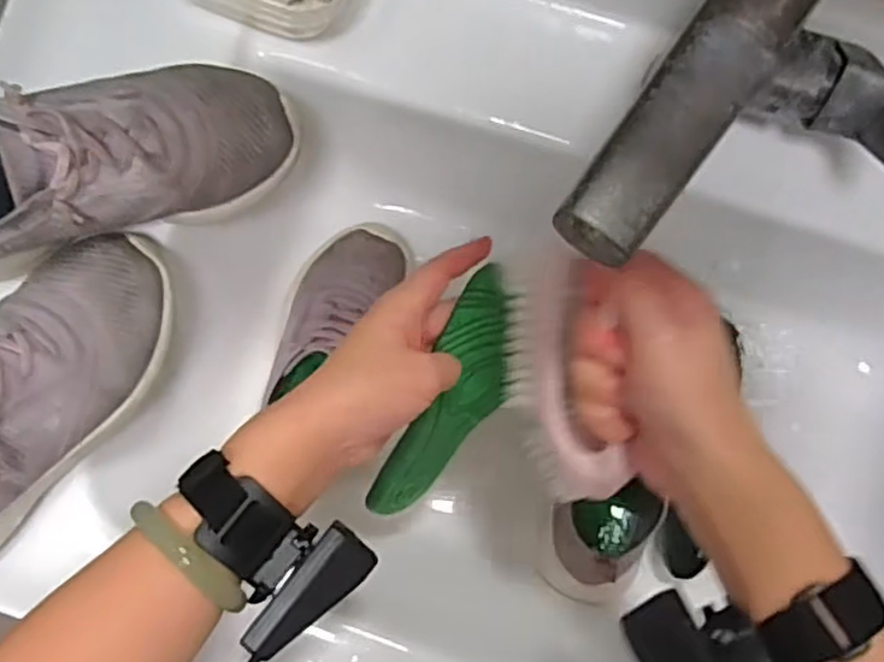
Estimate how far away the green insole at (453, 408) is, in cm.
44.2
